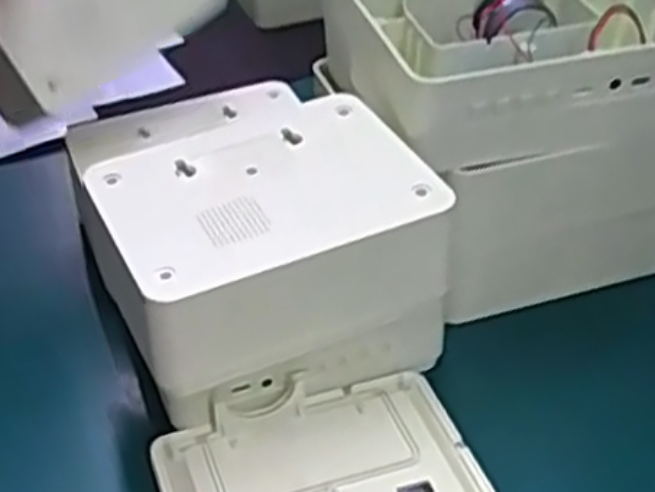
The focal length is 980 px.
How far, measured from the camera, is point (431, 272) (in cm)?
42.3

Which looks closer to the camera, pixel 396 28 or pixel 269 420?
pixel 269 420

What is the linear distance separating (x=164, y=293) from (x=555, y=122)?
197mm

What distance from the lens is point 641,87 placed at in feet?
1.498

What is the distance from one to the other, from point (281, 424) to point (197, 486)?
0.162ft

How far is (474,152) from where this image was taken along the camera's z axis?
0.449 metres

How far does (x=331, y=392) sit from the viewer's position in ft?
1.517

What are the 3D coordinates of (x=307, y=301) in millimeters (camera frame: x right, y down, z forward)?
(-8, 23, 401)

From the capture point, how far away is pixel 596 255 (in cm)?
51.6

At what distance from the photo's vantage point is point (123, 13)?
0.573 meters

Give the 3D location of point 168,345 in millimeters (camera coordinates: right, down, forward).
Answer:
(-63, 39, 381)

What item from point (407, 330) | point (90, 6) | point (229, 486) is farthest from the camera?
point (90, 6)

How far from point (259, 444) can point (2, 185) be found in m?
0.305

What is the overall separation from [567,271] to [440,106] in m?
0.140

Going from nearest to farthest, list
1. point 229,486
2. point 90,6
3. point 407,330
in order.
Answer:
1. point 229,486
2. point 407,330
3. point 90,6

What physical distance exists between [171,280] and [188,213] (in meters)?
0.042

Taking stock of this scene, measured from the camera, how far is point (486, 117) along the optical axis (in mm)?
437

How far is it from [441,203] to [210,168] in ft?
0.335

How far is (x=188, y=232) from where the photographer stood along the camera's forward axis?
0.399 meters

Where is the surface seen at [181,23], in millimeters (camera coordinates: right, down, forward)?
(-88, -134, 590)

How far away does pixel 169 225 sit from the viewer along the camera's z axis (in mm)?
402

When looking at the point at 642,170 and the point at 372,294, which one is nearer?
the point at 372,294

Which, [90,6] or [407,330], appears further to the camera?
[90,6]
